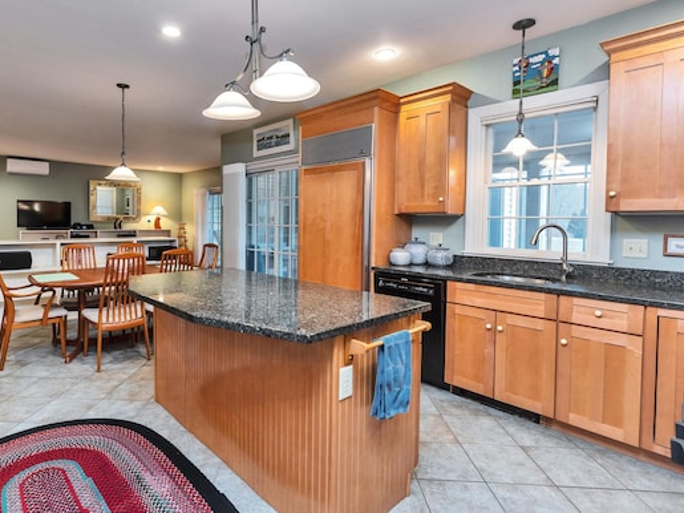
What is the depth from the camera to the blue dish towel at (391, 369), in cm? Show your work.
Opposite edges: (398, 331), (389, 419)
Physical size across the view ≈ 33.8 cm
Size in the image = √((398 - 389)² + (419 - 331)²) = 88 px
Focal length ≈ 390 px
Distance from the camera = focal length × physical size / size in the image = 390 × 33.8 / 88 = 149.8 cm
